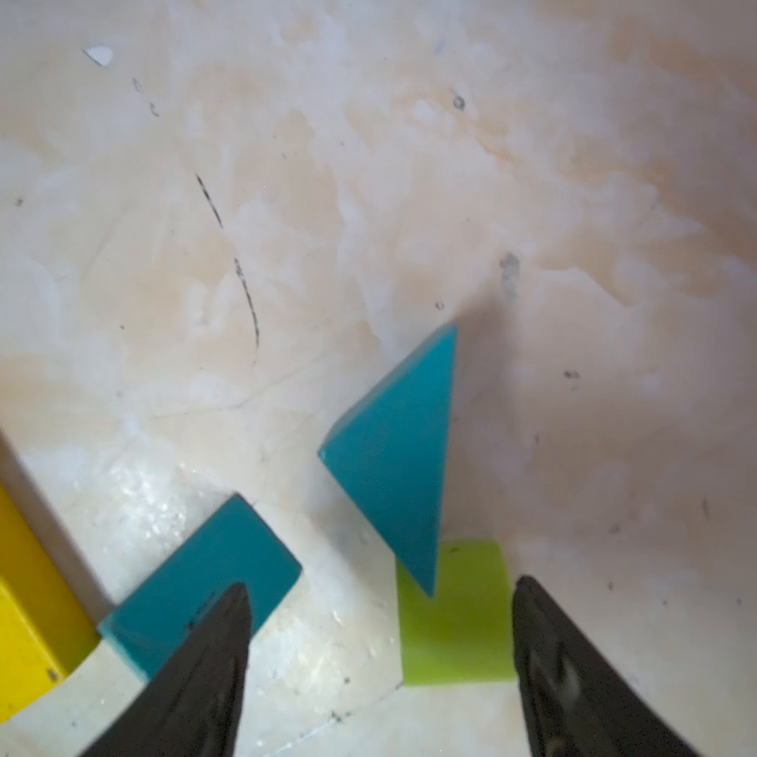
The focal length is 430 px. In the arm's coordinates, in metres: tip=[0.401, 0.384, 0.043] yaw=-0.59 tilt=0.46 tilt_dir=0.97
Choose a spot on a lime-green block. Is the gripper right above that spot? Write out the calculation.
Lime-green block: at (461, 616)
Where the gripper would land: (376, 560)
Offset right in the image ≈ 0.021 m
Offset up in the image ≈ -0.005 m
Image right, in the arm's axes = (cos(yaw), sin(yaw)) = (cos(-0.59), sin(-0.59)) = (0.831, -0.556)
Image up, in the arm's axes = (-sin(yaw), cos(yaw)) = (0.556, 0.831)
Move = offset right × image right + offset up × image up = 0.021 × (0.831, -0.556) + (-0.005) × (0.556, 0.831) = (0.015, -0.016) m
New position = tip + move = (0.401, 0.384) + (0.015, -0.016) = (0.416, 0.368) m
Distance to move = √(0.015² + (-0.016)²) = 0.022 m
Lined up (within 0.02 m)? 0.022 ≥ 0.02, so no
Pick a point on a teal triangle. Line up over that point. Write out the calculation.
Teal triangle: at (395, 458)
Where the gripper would land: (376, 560)
Offset right in the image ≈ 0.004 m
Offset up in the image ≈ 0.034 m
Image right, in the arm's axes = (cos(yaw), sin(yaw)) = (cos(-0.59), sin(-0.59)) = (0.831, -0.556)
Image up, in the arm's axes = (-sin(yaw), cos(yaw)) = (0.556, 0.831)
Move = offset right × image right + offset up × image up = 0.004 × (0.831, -0.556) + 0.034 × (0.556, 0.831) = (0.022, 0.026) m
New position = tip + move = (0.401, 0.384) + (0.022, 0.026) = (0.423, 0.410) m
Distance to move = √(0.022² + 0.026²) = 0.034 m
Lined up already (within 0.02 m)? 0.034 ≥ 0.02, so no
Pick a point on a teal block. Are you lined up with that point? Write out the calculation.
Teal block: at (205, 585)
Where the gripper would land: (376, 560)
Offset right in the image ≈ -0.044 m
Offset up in the image ≈ -0.001 m
Image right, in the arm's axes = (cos(yaw), sin(yaw)) = (cos(-0.59), sin(-0.59)) = (0.831, -0.556)
Image up, in the arm's axes = (-sin(yaw), cos(yaw)) = (0.556, 0.831)
Move = offset right × image right + offset up × image up = -0.044 × (0.831, -0.556) + (-0.001) × (0.556, 0.831) = (-0.037, 0.024) m
New position = tip + move = (0.401, 0.384) + (-0.037, 0.024) = (0.364, 0.408) m
Distance to move = √((-0.037)² + 0.024²) = 0.044 m
Lined up (within 0.02 m)? 0.044 ≥ 0.02, so no
